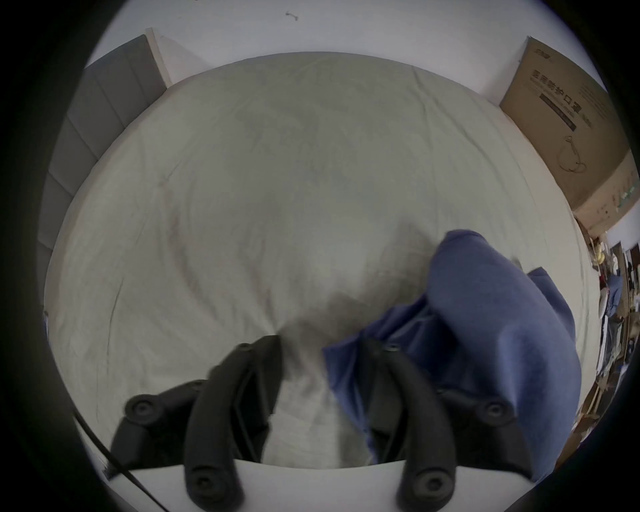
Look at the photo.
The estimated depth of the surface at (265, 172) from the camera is 15.8 cm.
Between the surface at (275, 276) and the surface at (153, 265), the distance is 12.0 cm.
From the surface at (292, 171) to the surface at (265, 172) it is 2.6 cm.
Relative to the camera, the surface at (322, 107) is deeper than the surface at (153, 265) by 7.9 cm.
